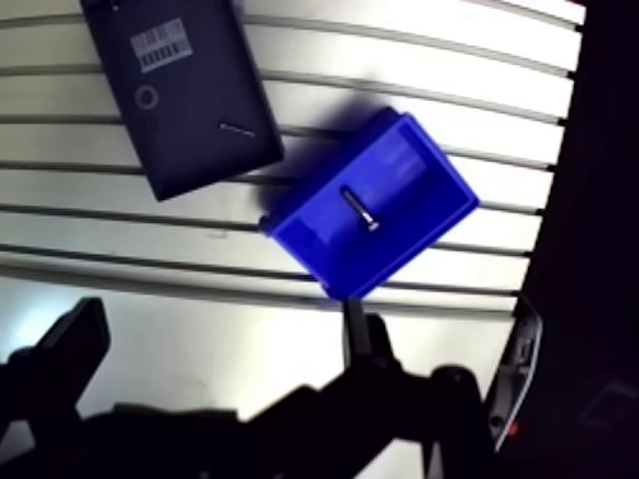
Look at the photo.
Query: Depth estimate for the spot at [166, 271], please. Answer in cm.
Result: 50.0 centimetres
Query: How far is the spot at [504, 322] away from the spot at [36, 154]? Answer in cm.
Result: 54.2 centimetres
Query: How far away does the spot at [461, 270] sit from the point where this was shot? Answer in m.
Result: 0.508 metres
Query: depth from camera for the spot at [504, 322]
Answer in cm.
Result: 52.5 centimetres
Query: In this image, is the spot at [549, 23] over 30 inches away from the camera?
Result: no
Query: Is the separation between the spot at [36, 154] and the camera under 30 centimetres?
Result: no
